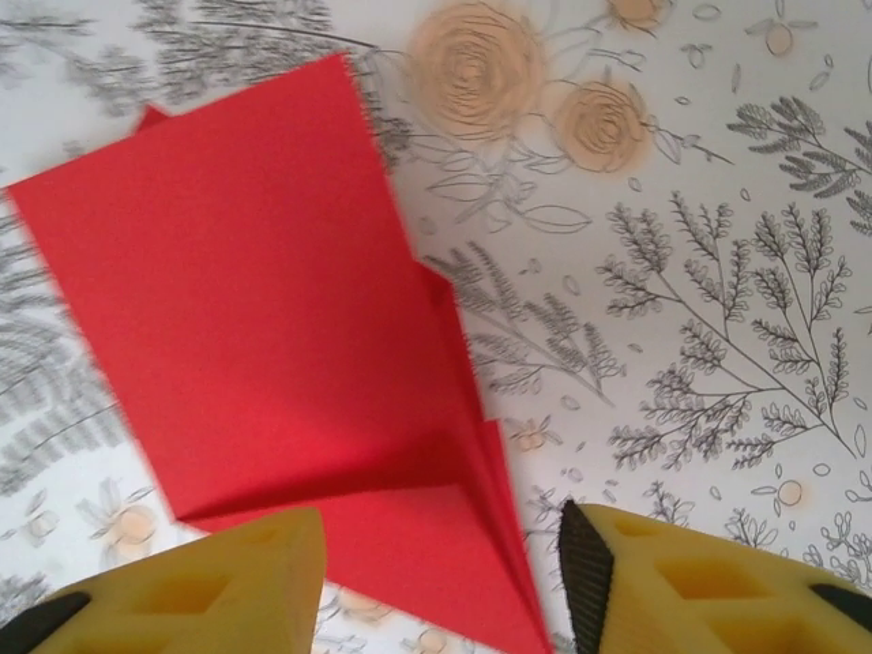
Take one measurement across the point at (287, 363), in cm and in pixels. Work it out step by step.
True size ≈ 14.9 cm
Endpoints: (173, 117), (402, 609)
Apparent size = √((402 - 173)² + (609 - 117)²) = 543 px
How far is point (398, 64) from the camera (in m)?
0.152
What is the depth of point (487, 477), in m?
0.151
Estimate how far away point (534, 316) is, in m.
0.164
